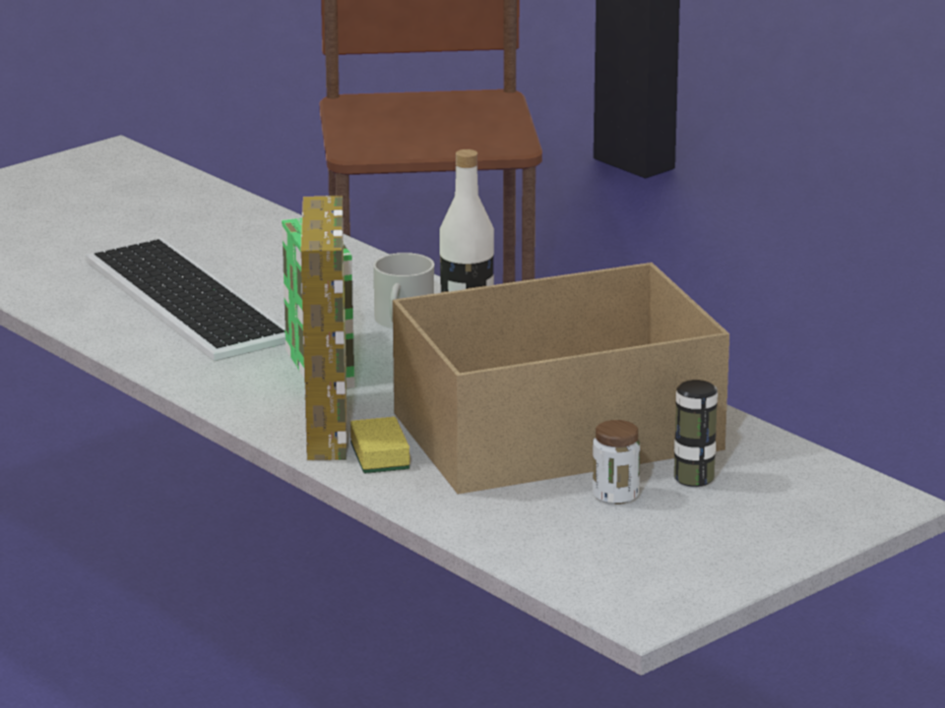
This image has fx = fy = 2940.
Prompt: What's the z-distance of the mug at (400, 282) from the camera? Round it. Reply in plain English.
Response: Approximately 4.3 m.

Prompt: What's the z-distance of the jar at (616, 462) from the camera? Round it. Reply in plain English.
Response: Approximately 3.8 m.

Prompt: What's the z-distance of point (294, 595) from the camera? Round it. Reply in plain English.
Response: Approximately 5.2 m.

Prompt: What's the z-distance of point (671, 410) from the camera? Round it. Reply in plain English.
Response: Approximately 3.9 m.

